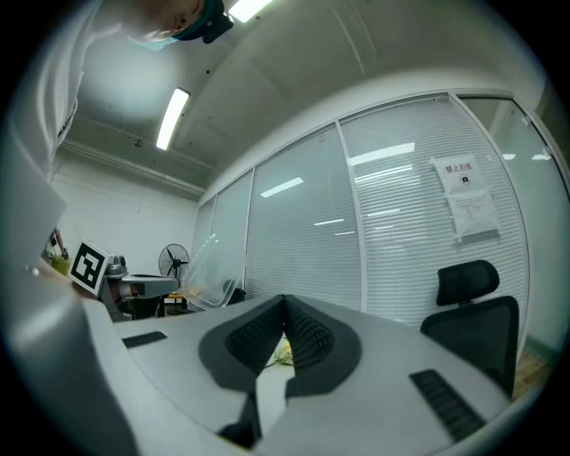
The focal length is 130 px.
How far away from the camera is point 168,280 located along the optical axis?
18.5cm

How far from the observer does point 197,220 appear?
310.7 centimetres

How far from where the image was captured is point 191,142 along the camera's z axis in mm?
2593

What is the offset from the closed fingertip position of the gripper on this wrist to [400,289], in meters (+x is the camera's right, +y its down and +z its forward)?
(0.599, 0.269, 0.429)

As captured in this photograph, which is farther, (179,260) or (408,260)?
(179,260)

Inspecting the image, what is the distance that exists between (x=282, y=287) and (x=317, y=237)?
0.476 meters

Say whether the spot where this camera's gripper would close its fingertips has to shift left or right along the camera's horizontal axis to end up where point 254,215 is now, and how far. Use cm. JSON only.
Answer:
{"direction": "left", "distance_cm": 34.3}

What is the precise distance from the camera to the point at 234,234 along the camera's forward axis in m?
1.627

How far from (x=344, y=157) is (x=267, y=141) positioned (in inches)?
49.52

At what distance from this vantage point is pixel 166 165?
2.583m

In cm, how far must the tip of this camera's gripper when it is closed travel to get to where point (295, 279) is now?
90.7

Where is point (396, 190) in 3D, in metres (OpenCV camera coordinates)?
(0.655, -0.224, 0.649)

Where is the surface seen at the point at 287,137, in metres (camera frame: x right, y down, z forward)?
(0.012, -1.079, 1.427)

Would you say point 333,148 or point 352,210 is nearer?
point 352,210

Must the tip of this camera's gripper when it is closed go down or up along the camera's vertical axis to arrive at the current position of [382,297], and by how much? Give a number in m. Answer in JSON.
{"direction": "down", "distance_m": 0.322}

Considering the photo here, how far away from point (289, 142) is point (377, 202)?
113.9cm

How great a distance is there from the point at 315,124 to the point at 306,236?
1190 millimetres

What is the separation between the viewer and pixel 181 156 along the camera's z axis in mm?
2356

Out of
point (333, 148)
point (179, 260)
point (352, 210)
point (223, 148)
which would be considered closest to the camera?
point (352, 210)

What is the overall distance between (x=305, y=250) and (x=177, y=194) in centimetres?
377.8

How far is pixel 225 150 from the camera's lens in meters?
2.911

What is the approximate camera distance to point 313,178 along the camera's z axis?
1054mm

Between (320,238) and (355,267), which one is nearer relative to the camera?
(355,267)

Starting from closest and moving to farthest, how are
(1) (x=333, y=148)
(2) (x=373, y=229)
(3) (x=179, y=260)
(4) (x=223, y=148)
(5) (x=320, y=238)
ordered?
(2) (x=373, y=229) → (5) (x=320, y=238) → (1) (x=333, y=148) → (3) (x=179, y=260) → (4) (x=223, y=148)

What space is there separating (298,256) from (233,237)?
100.2cm

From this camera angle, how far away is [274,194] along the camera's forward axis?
51.66 inches

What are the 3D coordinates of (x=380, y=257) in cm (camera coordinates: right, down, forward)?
(51.9, 16.5, 64.0)
